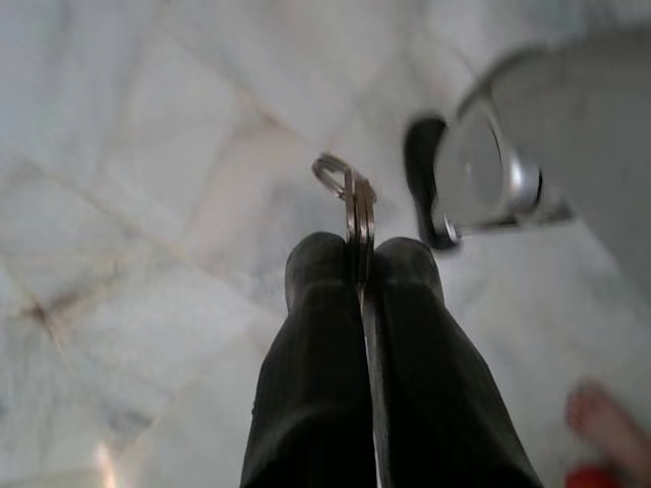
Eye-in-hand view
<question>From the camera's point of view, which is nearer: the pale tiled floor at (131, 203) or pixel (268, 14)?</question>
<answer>pixel (268, 14)</answer>
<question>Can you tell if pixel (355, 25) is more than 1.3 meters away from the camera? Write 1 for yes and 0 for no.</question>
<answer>0</answer>
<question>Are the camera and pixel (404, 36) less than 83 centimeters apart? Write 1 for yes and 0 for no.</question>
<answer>1</answer>
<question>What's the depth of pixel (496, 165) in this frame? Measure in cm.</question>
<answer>23.8</answer>
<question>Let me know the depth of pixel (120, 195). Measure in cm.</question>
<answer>60.6</answer>
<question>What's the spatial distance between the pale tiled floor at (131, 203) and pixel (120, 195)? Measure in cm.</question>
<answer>1.9</answer>
